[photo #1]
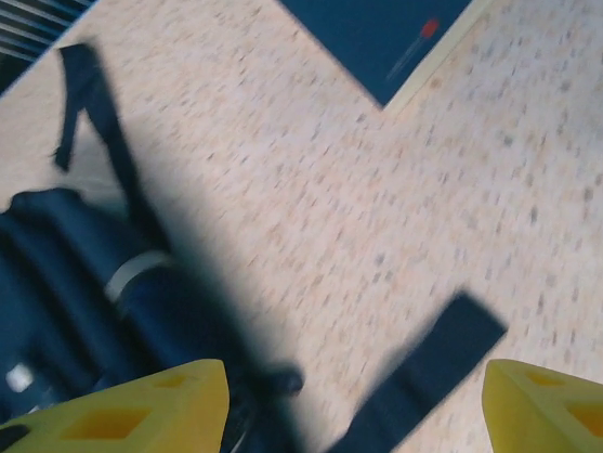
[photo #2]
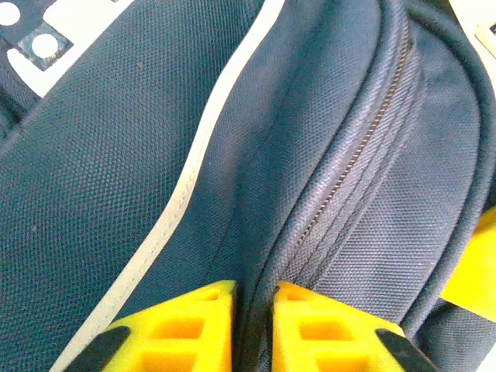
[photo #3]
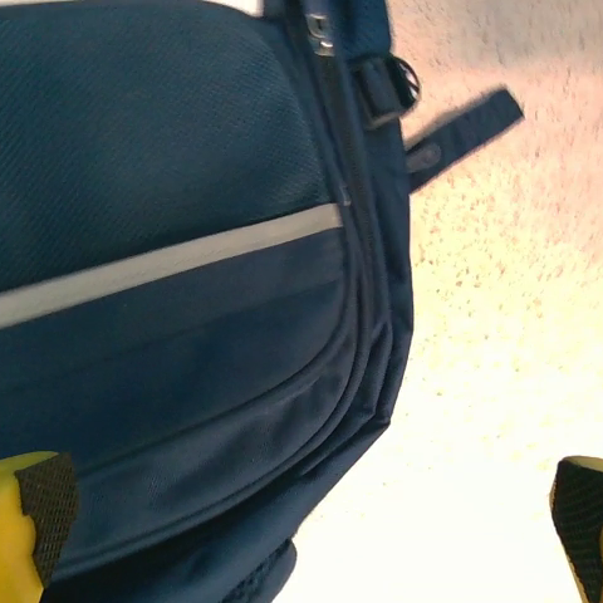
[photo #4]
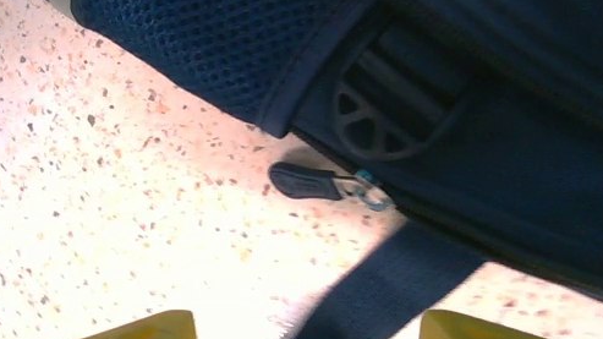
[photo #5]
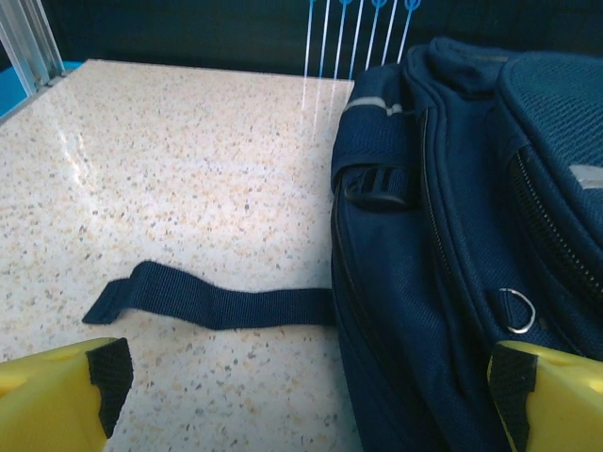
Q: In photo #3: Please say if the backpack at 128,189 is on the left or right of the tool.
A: Left.
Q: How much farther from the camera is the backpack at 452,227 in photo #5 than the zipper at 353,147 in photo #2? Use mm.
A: 73 mm.
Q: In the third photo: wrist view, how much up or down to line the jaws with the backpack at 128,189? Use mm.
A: 29 mm up.
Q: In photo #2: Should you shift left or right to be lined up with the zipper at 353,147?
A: Right.
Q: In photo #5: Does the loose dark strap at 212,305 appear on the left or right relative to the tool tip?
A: Left.
